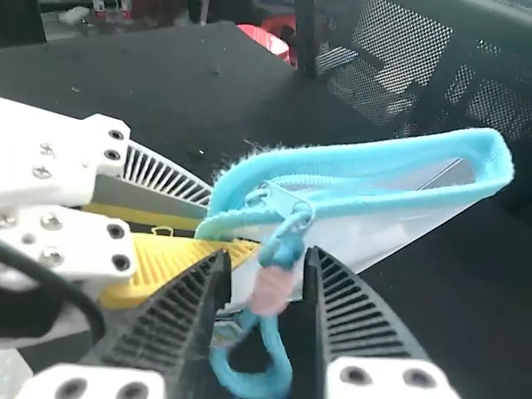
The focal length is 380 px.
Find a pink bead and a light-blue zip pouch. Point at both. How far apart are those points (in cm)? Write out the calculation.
Pink bead: at (274, 282), depth ~ 14.8 cm
Light-blue zip pouch: at (368, 199), depth ~ 14.3 cm
Difference across the image ~ 4.8 cm
Depth difference = 14.8 - 14.3 = 0.5 cm
Total distance = sqrt(difference across the image**2 + depth difference**2) = sqrt(4.8**2 + 0.5**2) = 4.8 cm
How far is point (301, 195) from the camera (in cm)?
13.6
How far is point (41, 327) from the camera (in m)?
0.111
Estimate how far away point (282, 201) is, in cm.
13.3
